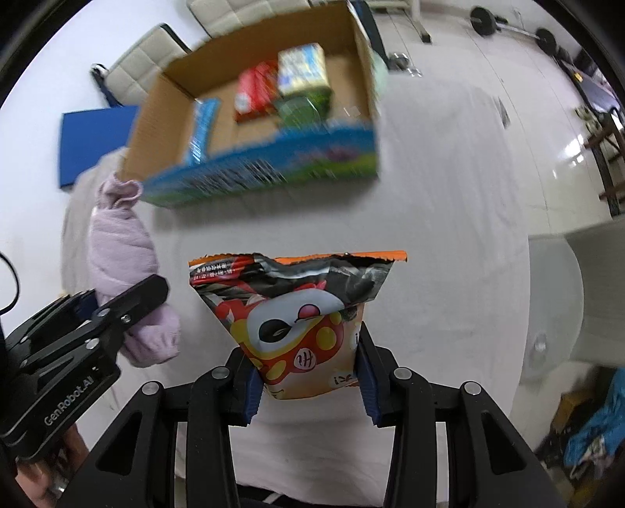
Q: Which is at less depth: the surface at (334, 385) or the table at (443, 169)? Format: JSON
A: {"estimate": "surface at (334, 385)"}
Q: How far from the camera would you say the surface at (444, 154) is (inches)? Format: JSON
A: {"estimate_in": 9.9}
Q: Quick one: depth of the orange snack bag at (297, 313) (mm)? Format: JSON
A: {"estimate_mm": 72}
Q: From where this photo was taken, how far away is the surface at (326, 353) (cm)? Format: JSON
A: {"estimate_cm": 8.5}
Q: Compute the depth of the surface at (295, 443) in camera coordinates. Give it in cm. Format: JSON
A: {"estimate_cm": 27.8}
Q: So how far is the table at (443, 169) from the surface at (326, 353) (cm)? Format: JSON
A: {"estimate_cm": 27.1}
